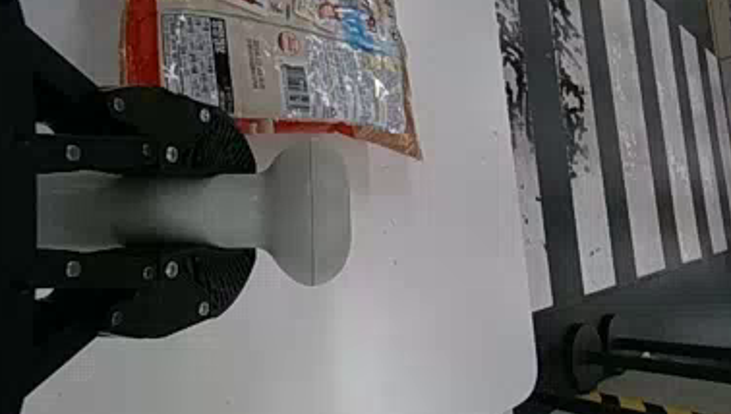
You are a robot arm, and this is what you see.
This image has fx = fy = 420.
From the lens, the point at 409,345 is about 0.4 m away.
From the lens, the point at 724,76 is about 4.8 m away.
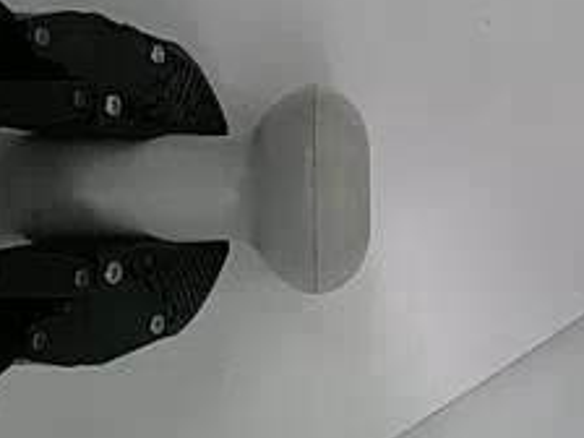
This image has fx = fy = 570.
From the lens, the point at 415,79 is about 0.3 m away.
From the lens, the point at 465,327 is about 0.3 m away.
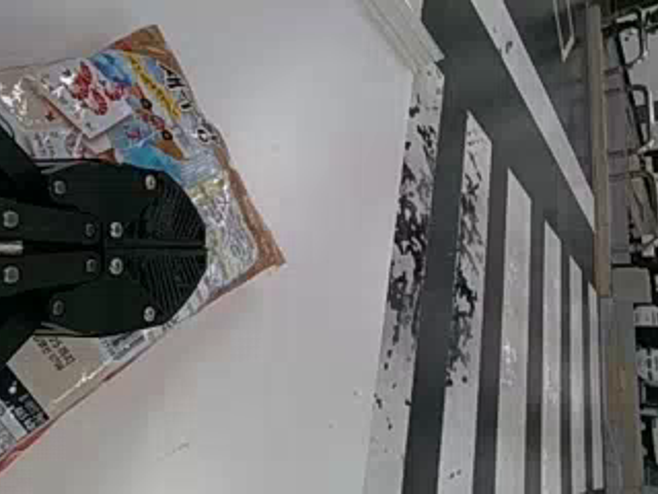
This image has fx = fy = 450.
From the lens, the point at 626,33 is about 7.5 m away.
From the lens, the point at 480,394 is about 2.5 m away.
